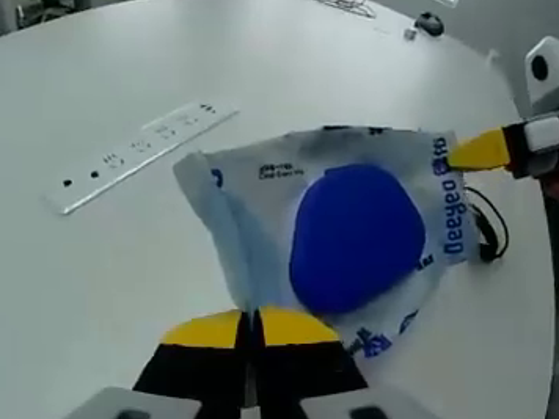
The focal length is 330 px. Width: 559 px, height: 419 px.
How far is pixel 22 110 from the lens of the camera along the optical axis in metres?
0.36

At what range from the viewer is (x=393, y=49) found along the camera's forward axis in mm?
914

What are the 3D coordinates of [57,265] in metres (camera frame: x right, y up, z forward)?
(-0.196, -0.058, 0.246)

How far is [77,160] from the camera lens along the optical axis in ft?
1.08

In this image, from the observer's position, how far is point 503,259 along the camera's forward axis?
0.39 meters

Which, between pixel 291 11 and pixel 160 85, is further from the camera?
pixel 291 11

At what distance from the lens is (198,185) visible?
0.403ft

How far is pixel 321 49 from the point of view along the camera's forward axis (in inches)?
28.95

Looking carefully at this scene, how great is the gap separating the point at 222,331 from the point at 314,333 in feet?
0.10

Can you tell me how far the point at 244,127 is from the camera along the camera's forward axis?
1.458 ft

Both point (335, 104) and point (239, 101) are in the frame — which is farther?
point (335, 104)

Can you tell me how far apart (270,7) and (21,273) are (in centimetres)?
104.1

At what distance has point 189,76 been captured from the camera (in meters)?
0.51

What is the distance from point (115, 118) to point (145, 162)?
4.03 inches

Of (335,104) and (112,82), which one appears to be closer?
(112,82)

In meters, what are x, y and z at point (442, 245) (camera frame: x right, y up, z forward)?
(0.116, -0.028, 0.215)

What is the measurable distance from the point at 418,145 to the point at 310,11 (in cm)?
101.7

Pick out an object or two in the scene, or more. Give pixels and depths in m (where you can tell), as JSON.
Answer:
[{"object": "wipes pack", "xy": [344, 239]}, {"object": "power strip", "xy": [140, 156], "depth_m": 0.361}]
